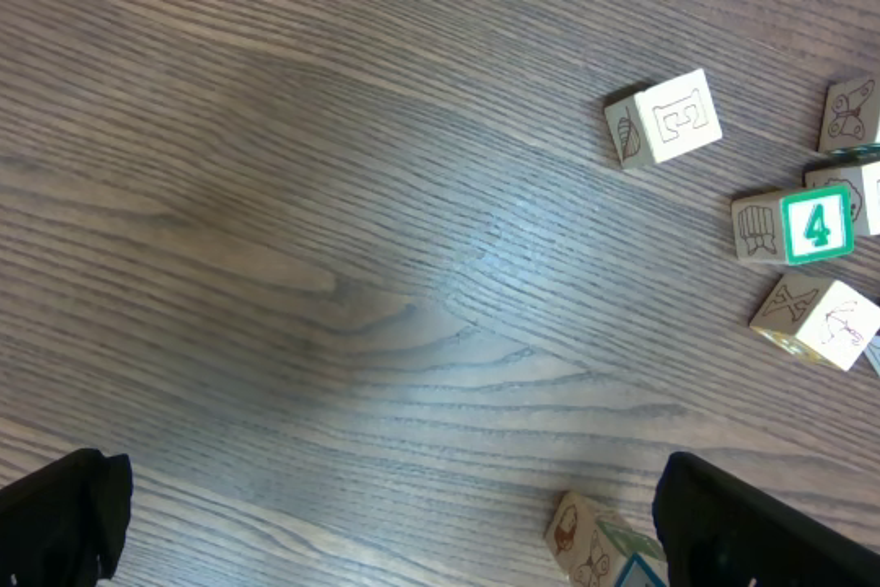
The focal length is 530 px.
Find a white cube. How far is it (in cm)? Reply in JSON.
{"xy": [866, 178], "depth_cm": 22.1}
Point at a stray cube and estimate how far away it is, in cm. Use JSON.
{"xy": [858, 106], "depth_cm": 23.0}
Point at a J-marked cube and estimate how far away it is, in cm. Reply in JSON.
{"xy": [662, 123], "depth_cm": 21.7}
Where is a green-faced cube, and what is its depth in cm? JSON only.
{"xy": [792, 225], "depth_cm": 22.4}
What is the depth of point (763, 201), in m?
0.232
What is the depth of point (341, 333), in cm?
25.5
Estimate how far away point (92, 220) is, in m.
0.245
